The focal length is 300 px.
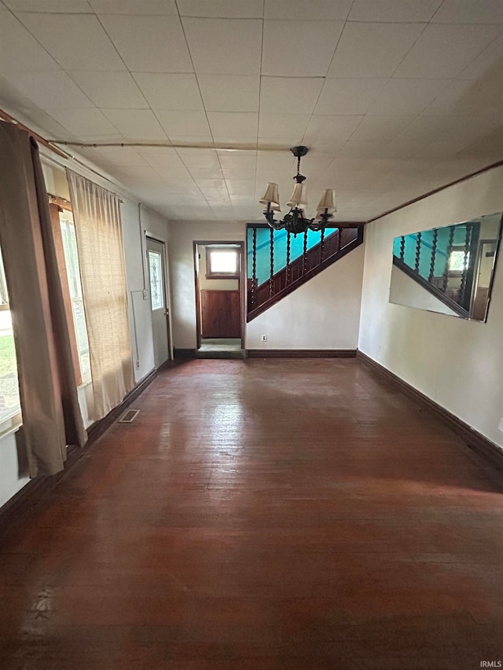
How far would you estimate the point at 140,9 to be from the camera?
1.10 metres

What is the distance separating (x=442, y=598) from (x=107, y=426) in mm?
2909

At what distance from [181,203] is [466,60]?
3301 millimetres

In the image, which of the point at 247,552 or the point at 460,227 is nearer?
the point at 247,552

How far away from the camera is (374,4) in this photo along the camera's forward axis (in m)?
1.06

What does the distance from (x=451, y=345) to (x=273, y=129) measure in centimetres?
267

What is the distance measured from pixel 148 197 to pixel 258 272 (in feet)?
9.97

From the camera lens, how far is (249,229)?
18.5 feet

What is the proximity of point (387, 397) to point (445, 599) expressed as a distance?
103 inches

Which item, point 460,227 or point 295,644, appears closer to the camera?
point 295,644

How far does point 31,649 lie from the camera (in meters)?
1.24

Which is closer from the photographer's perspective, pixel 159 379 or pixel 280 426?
pixel 280 426

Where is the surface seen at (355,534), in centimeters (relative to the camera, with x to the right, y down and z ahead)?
(62, 119, 178)

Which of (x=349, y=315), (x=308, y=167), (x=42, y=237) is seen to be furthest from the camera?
(x=349, y=315)

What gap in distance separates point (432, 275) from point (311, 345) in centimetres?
273

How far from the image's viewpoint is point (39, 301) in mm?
1873

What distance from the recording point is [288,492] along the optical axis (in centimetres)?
212

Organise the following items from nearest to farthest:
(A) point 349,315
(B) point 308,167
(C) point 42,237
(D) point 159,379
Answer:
(C) point 42,237 → (B) point 308,167 → (D) point 159,379 → (A) point 349,315

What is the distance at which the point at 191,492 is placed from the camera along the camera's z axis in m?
2.13

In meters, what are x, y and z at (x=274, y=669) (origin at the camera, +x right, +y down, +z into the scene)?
(0.09, 1.32, 1.17)

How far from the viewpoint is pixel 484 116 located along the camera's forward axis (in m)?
1.77

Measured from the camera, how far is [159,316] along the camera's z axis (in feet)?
16.2

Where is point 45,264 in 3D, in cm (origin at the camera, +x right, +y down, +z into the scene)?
(-137, -47, 197)
